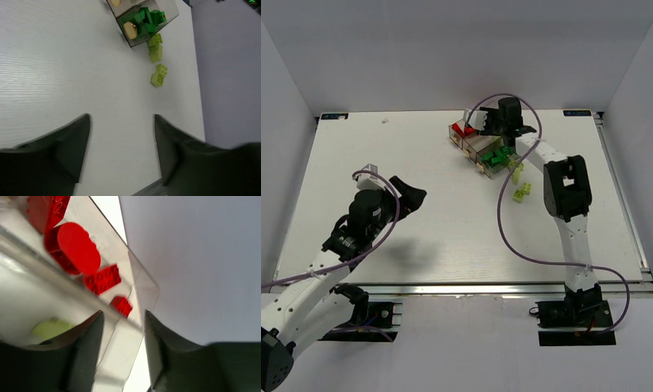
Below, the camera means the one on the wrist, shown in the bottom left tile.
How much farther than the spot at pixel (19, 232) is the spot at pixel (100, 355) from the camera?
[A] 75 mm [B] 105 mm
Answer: [B] 105 mm
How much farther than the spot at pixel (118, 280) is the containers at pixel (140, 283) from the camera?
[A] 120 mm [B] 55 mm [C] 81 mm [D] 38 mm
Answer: [B] 55 mm
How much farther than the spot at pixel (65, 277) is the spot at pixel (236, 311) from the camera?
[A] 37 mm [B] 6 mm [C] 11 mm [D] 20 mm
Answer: [A] 37 mm
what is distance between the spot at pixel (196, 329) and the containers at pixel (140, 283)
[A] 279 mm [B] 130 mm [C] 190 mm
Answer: [B] 130 mm
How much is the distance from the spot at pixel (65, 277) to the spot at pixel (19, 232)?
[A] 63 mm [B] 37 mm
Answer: [A] 63 mm
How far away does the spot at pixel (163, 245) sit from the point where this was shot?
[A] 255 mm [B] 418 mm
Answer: [A] 255 mm
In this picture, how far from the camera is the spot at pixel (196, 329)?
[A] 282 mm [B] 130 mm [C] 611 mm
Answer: [A] 282 mm
